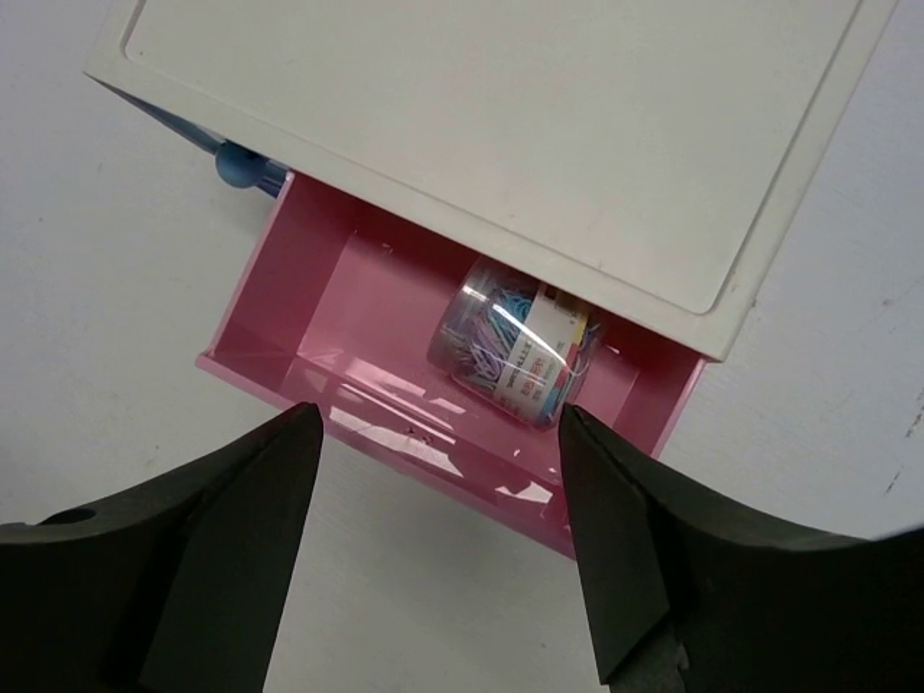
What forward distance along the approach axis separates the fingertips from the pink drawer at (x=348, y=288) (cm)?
About 10.6 centimetres, forward only.
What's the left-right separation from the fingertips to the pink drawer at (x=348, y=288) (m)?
It's 0.047 metres left.
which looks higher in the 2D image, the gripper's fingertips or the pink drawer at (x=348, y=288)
In the 2D image, the pink drawer at (x=348, y=288) appears higher than the gripper's fingertips.
